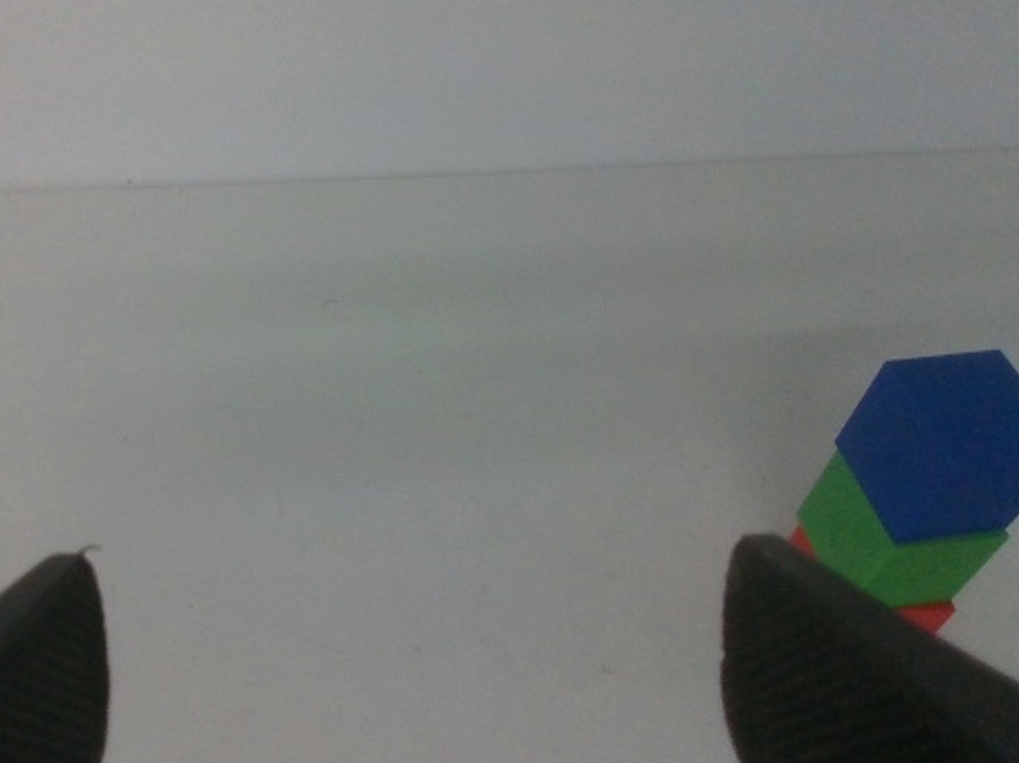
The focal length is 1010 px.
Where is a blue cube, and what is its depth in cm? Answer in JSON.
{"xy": [959, 440], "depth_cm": 35.9}
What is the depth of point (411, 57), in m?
0.614
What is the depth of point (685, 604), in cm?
48.2
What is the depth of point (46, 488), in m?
0.505
